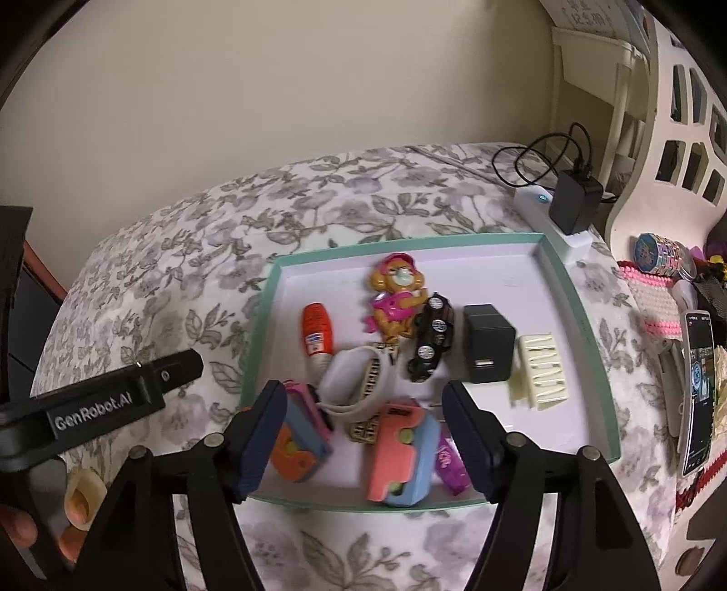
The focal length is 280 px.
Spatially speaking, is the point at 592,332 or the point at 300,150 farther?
the point at 300,150

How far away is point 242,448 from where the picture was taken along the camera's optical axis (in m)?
0.071

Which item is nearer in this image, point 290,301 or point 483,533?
point 483,533

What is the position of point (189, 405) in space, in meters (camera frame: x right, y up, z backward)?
(-0.180, -0.096, -0.239)

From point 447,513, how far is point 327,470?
96 millimetres

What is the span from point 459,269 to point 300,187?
0.299 meters

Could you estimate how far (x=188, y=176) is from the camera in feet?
1.660

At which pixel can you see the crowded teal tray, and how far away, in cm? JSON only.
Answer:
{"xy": [564, 291], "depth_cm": 21.5}

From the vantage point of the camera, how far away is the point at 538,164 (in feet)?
1.206

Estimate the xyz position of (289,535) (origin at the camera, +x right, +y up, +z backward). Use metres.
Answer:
(-0.056, -0.173, -0.160)

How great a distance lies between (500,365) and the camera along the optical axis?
0.556 feet

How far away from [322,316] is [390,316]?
60 millimetres

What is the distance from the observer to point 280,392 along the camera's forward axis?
10.5 cm

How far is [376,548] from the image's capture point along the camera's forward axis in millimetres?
148

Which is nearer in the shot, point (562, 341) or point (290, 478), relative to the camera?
point (290, 478)

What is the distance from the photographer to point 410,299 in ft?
0.738

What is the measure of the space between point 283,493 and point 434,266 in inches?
9.92

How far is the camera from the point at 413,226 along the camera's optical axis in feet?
1.034
